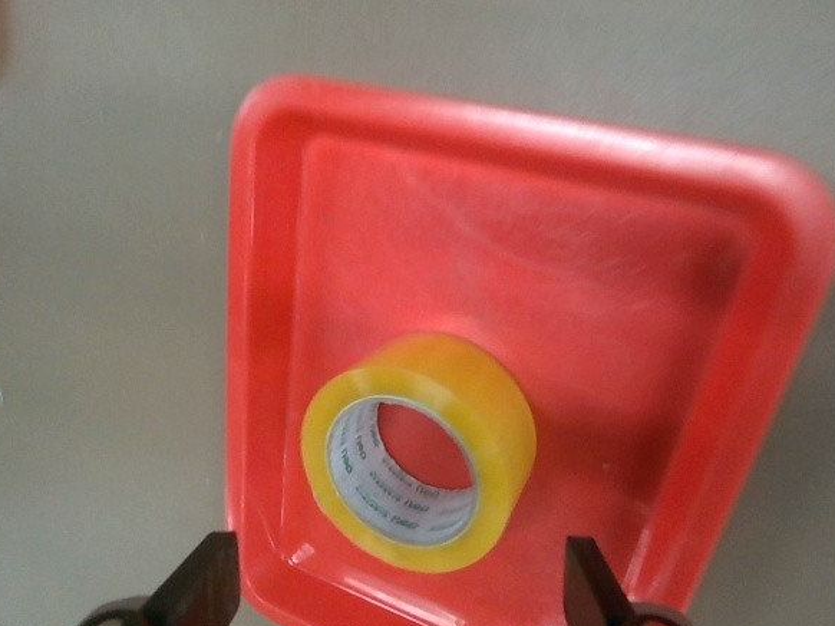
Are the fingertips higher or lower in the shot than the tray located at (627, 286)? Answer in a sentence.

The fingertips are lower in the shot.

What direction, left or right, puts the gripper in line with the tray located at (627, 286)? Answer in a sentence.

In the photo, the tray is found to the right of the gripper.

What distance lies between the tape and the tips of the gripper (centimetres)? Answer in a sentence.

The gap between the jaw tips and the tape is about 9.9 cm.

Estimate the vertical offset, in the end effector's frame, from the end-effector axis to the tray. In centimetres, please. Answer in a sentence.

For the arm to point straight at the tray, its up/down shift in the gripper's own frame is 7.6 cm up.

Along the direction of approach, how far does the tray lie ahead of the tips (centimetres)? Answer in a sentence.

Only counting the approach direction, the tray is forward of the fingertip plane by 9.8 cm.

